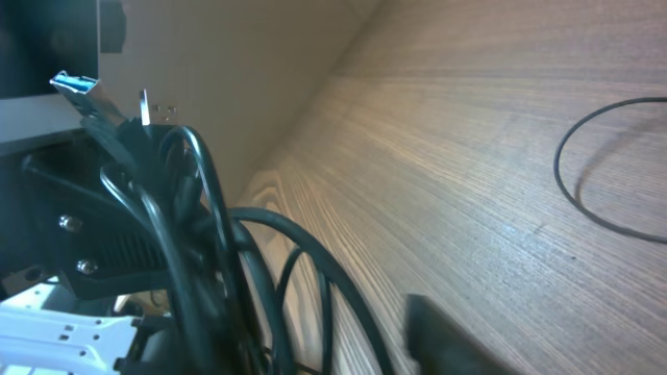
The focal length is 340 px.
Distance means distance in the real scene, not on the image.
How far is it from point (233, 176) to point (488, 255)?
2.474 feet

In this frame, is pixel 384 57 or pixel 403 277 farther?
pixel 384 57

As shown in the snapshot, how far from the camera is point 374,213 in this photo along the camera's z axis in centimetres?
45.4

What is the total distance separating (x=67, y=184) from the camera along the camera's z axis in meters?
0.123

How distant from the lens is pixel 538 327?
0.798ft

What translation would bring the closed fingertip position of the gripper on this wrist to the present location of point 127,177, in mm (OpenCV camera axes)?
(-74, -38, 29)

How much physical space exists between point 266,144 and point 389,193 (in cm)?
55.0

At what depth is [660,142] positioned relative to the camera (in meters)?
0.245

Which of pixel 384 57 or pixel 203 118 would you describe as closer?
pixel 384 57

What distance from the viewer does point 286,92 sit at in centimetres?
89.0

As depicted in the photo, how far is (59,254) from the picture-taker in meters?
0.133

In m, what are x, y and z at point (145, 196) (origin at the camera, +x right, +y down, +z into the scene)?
(-0.064, 0.003, 0.116)

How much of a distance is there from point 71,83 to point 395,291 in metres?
0.323

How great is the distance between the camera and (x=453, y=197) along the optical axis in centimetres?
36.4

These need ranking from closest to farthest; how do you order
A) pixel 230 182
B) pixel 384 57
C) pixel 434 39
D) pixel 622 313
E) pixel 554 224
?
1. pixel 622 313
2. pixel 554 224
3. pixel 434 39
4. pixel 384 57
5. pixel 230 182

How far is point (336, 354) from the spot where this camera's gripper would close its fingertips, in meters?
0.321

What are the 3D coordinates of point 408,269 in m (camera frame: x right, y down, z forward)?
(0.083, 0.088, 0.361)

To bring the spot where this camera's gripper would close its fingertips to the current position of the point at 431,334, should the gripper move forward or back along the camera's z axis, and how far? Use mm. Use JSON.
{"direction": "back", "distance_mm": 20}

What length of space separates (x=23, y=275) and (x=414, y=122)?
450 millimetres

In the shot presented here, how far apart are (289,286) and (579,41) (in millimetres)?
472

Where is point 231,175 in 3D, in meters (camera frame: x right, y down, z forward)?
(-0.269, -0.031, 0.927)

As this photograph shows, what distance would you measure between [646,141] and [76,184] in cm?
35.7

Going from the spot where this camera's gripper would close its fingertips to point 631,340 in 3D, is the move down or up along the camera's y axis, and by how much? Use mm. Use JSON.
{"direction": "down", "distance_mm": 58}

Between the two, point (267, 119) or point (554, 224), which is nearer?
point (554, 224)

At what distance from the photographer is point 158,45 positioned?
2.565 ft

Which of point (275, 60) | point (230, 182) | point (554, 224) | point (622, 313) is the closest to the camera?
point (622, 313)

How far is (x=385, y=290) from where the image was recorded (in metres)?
0.371
